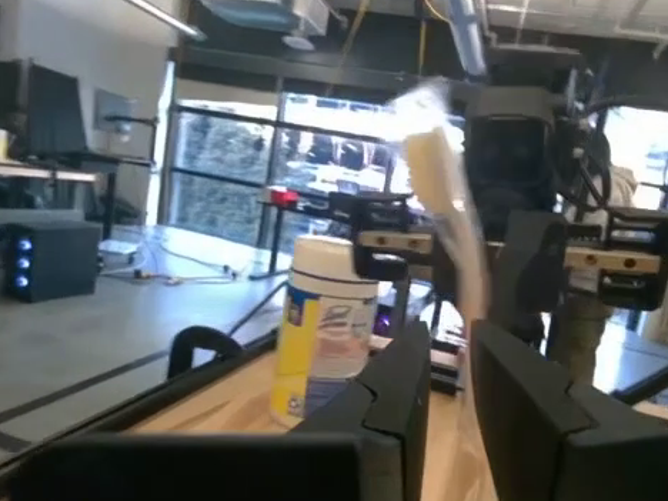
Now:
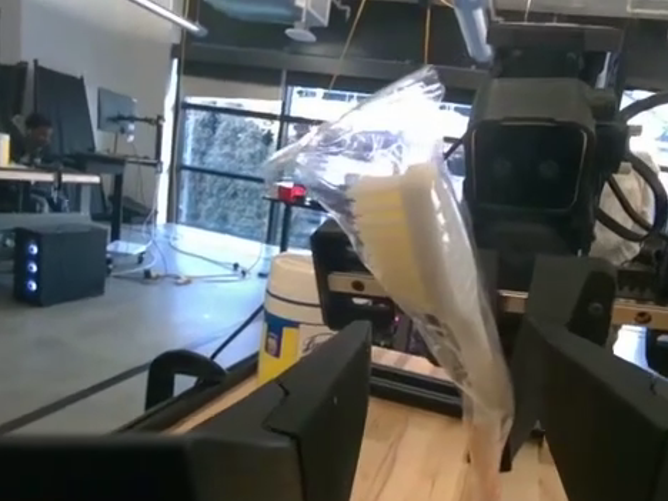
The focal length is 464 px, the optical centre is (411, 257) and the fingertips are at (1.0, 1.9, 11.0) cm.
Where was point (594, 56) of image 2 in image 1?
[562, 72]
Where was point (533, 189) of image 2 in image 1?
[510, 167]
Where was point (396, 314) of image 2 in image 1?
[408, 267]
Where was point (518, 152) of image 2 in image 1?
[500, 140]
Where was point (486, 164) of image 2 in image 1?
[477, 149]
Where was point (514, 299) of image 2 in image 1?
[495, 246]
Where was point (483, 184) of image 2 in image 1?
[475, 165]
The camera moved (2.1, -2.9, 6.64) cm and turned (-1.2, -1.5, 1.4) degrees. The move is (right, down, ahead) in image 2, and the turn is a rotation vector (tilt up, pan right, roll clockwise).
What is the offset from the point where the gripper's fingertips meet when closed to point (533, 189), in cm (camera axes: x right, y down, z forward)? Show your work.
In image 1: (510, 167)
Lens distortion: small
With the camera's turn undone = (510, 167) rotated by (1.2, 1.5, -1.4) degrees = (521, 154)
Disparity in y = 154 - 189 = -35 px
Pixels from centre = 154 - 257 = -103 px
Depth = (focal length · move down - pixels from centre · move ahead) / disparity = (464 · (-2.9) - (-103) · 6.64) / (-35) = (-1345.6 - (-683.92)) / (-35) = -661.68 / (-35) = 18.9 cm
Right of the camera = (x - centre x) · depth / focal length = (533 - 411) · 18.9 / 464 = 5.0 cm
Down from the camera = (y - centre y) · depth / focal length = (189 - 257) · 18.9 / 464 = -2.8 cm
Offset = (right, down, depth) - fingertips = (5.0, -2.8, 18.9) - (1.0, 1.9, 11.0) = (4.0, -4.7, 7.9) cm
Between the fingers? no
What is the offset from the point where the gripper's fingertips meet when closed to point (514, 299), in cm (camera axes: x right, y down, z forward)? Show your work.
In image 1: (495, 246)
Lens distortion: small
With the camera's turn undone = (495, 246) rotated by (1.2, 1.5, -1.4) degrees = (507, 234)
Disparity in y = 234 - 299 = -65 px
Pixels from centre = 234 - 257 = -23 px
Depth = (focal length · move down - pixels from centre · move ahead) / disparity = (464 · (-2.9) - (-23) · 6.64) / (-65) = (-1345.6 - (-152.72)) / (-65) = -1192.88 / (-65) = 18.4 cm
Right of the camera = (x - centre x) · depth / focal length = (514 - 411) · 18.4 / 464 = 4.1 cm
Down from the camera = (y - centre y) · depth / focal length = (299 - 257) · 18.4 / 464 = 1.7 cm
Offset = (right, down, depth) - fingertips = (4.1, 1.7, 18.4) - (1.0, 1.9, 11.0) = (3.1, -0.2, 7.4) cm
Between the fingers? no
